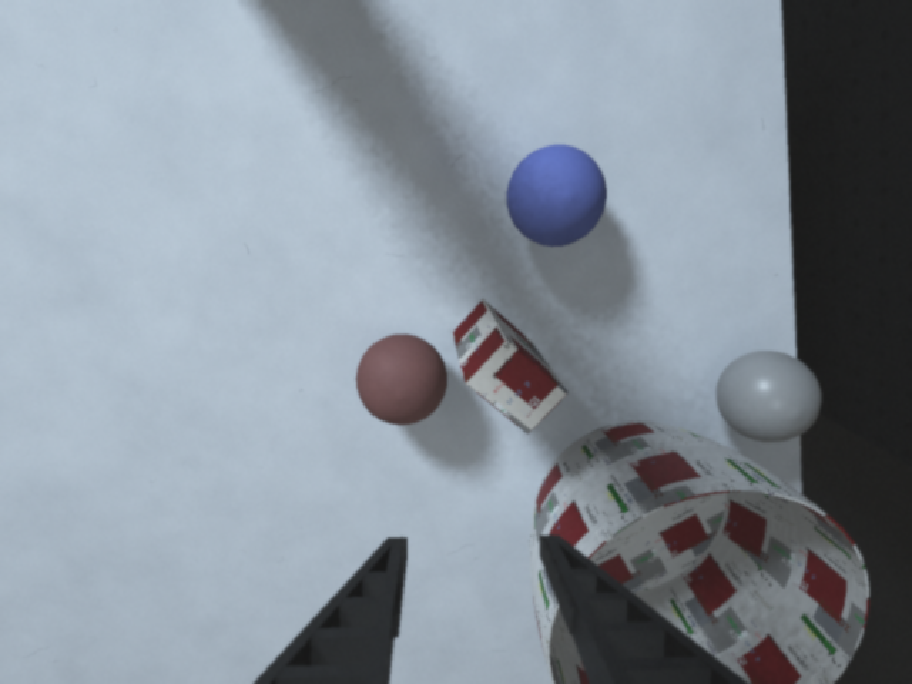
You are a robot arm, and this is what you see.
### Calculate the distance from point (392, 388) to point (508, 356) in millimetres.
77

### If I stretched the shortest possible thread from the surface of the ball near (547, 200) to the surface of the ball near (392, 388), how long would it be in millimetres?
86

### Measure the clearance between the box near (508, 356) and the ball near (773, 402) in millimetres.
125

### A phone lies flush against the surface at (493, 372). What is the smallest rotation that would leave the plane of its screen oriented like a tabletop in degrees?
0

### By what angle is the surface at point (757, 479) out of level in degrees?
89

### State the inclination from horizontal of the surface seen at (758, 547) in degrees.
78

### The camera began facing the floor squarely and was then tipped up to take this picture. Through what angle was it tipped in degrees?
17

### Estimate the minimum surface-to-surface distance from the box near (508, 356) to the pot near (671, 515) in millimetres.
59

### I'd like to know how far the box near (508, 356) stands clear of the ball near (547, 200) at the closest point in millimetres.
47

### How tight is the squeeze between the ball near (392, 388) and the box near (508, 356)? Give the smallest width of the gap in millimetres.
11

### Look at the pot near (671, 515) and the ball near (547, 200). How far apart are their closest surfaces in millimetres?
128

